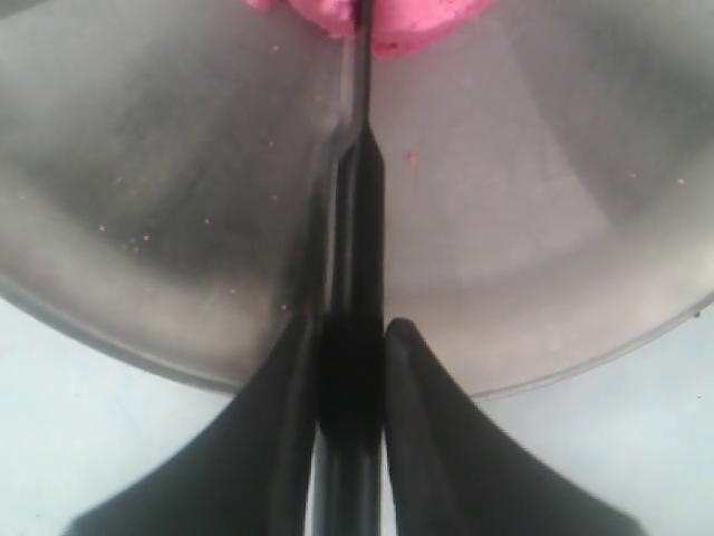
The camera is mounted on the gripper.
How much farther point column 523, row 276 is than point column 176, row 30 from the camera: 2.0 cm.
In terms of distance to the camera, between point column 468, row 290 and point column 118, row 344 the larger belongs to point column 468, row 290.
The distance between the lens and point column 152, row 61 is 11.5 cm.
The camera depth at point column 423, row 298 is 13.2 cm.
The z-distance from the camera to point column 396, row 134 is 12.6 cm.
The 3D distance between point column 468, row 290 and point column 396, row 134 comes to 4.1 cm.
